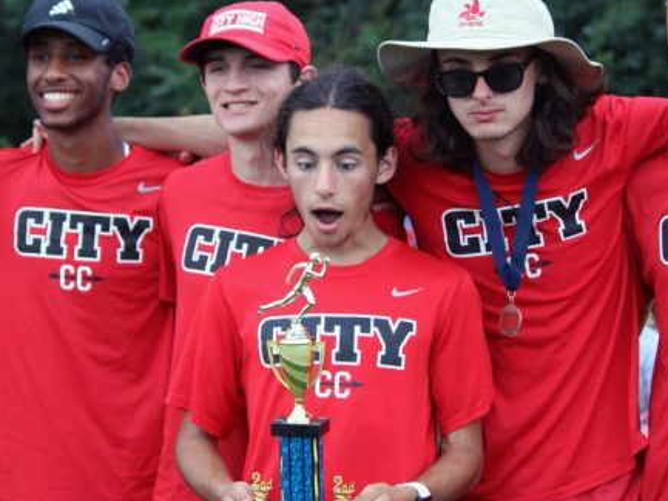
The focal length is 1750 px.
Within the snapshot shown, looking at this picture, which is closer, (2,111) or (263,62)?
(263,62)

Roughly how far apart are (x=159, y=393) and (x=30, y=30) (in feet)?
3.73

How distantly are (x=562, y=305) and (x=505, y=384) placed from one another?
0.26 meters

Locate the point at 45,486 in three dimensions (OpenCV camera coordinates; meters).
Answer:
(-0.84, 0.69, 5.17)

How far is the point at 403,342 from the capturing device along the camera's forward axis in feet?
14.6

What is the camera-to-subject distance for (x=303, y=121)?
459cm

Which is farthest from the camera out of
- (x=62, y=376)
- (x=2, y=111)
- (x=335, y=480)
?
(x=2, y=111)

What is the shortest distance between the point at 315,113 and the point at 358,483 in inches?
38.1

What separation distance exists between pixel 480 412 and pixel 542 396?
1.00 feet

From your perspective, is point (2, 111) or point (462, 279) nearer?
point (462, 279)

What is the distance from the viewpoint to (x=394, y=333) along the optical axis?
4454 millimetres

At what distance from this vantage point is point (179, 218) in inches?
198

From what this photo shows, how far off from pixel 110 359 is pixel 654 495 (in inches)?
63.9

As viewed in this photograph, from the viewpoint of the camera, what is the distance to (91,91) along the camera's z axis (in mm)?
5213

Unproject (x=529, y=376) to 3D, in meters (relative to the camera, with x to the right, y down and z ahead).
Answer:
(0.53, 0.34, 4.74)

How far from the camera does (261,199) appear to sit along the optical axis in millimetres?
4969

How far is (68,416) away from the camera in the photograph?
5.16m

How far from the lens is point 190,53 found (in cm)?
515

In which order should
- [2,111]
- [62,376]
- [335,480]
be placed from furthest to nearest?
[2,111] > [62,376] > [335,480]

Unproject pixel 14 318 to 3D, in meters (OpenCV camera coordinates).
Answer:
(-0.94, 0.20, 5.22)

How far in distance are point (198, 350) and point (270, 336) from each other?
0.23 meters

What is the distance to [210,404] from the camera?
15.1 feet

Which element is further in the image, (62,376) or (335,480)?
(62,376)
